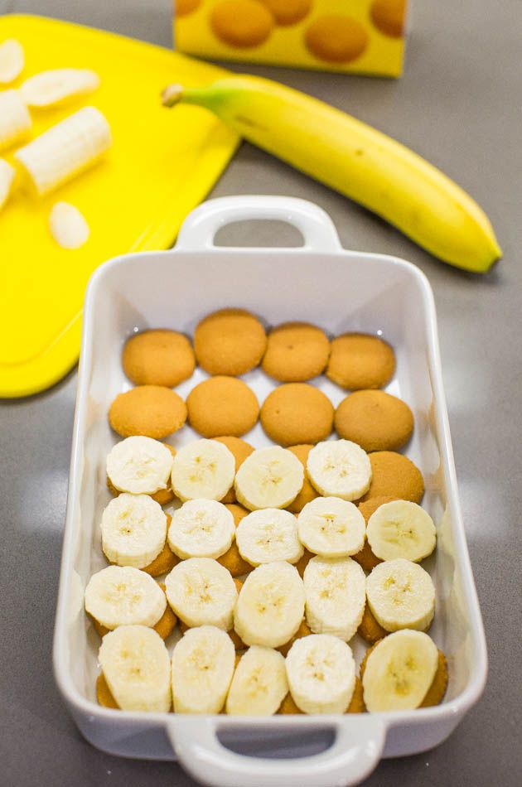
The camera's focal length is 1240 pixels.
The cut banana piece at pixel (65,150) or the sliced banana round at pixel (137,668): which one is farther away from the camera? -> cut banana piece
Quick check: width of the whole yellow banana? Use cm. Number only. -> 3.9
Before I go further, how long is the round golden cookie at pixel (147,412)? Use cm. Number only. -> 3.7
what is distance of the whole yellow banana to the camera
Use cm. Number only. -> 68.3
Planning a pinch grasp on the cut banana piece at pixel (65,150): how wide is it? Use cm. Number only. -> 3.0
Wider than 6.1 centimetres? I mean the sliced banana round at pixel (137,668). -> no
